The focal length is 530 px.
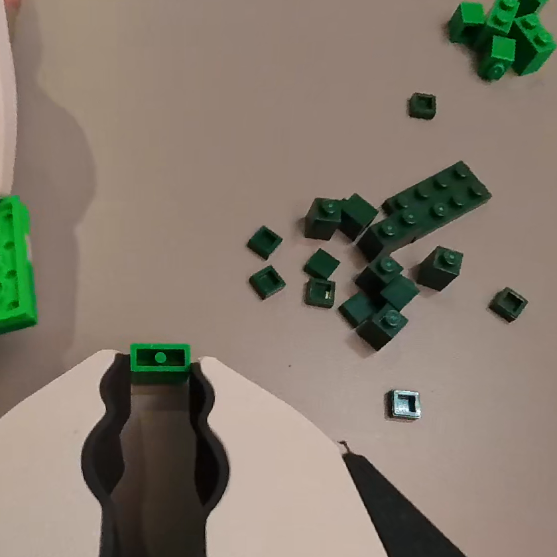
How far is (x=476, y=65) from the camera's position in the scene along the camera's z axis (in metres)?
0.23

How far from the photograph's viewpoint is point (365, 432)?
154mm

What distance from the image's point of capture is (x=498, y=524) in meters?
0.15

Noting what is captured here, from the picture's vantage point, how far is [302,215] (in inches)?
7.29

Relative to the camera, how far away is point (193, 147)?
189mm

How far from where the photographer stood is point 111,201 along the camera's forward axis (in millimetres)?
171

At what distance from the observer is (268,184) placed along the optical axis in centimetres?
18.8
